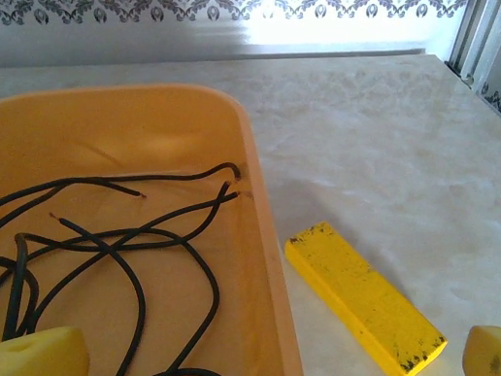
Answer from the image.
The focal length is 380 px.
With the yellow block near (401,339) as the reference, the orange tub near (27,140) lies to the left in the picture.
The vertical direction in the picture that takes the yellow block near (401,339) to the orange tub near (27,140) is up.
